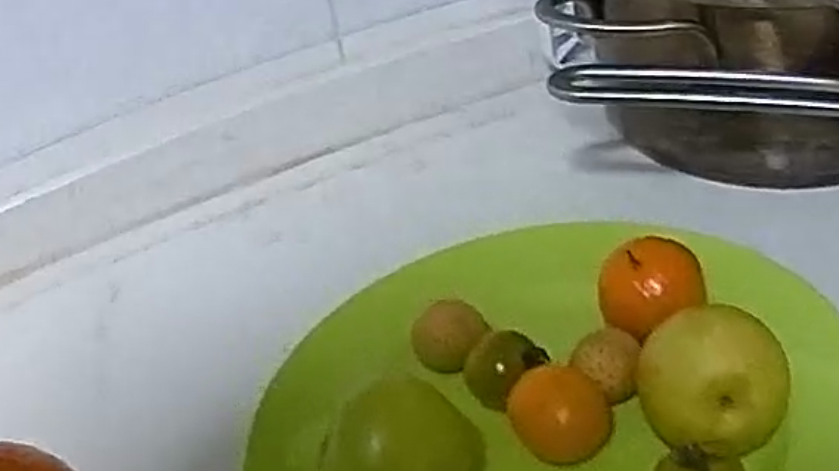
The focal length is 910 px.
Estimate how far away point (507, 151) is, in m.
0.490
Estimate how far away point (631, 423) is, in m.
0.315
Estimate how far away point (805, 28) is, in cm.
36.2
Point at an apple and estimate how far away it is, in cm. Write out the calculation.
Pixel: (715, 384)
Edge pixels: (637, 380), (789, 380)
Size in pixels = 789 − 637 = 152 px
True size ≈ 4.8 cm
Distance from the camera = focal length × true size ÷ size in pixels = 910 × 4.8 ÷ 152 = 28.7 cm
